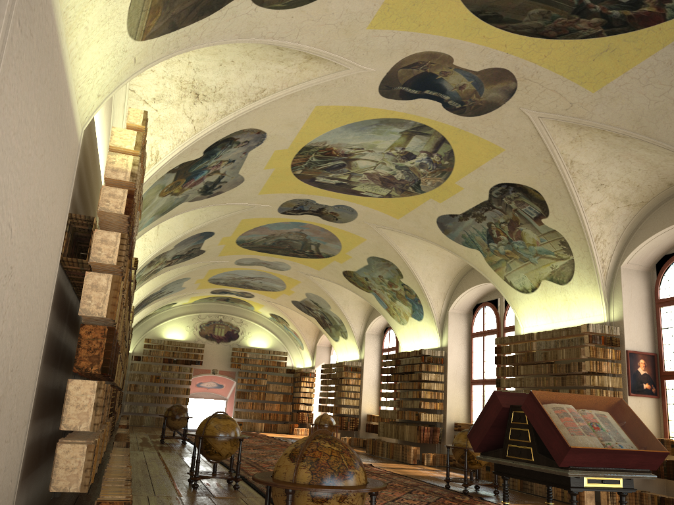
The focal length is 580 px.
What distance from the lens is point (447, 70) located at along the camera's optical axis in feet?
33.4

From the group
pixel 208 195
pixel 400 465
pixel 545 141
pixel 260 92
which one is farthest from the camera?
pixel 400 465

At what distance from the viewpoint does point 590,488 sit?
5.91 metres

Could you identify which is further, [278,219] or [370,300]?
[370,300]

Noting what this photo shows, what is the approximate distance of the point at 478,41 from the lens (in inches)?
368

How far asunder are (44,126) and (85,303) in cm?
245

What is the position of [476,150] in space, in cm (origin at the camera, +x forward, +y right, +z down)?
(1275, 304, -248)

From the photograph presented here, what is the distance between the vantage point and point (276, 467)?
5.44 m

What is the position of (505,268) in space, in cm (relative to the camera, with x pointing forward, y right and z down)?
(1615, 467, 12)

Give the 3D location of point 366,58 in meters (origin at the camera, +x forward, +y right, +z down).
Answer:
(9.63, 0.48, -3.40)

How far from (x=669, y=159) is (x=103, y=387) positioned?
10.7 metres

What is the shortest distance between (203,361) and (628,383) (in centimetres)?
2653

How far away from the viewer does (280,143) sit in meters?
12.6

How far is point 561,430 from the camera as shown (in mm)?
5839

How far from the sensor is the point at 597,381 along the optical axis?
12.6 m

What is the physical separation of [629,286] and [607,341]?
60.4 inches

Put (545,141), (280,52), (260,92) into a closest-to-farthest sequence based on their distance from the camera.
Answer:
(280,52)
(260,92)
(545,141)

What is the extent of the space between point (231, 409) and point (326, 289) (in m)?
13.3

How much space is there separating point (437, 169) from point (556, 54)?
15.7 feet

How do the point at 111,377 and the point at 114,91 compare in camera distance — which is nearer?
the point at 114,91

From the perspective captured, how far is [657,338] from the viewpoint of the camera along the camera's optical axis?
13300mm

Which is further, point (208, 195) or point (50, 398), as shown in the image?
point (208, 195)

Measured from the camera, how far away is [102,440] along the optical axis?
25.8 ft
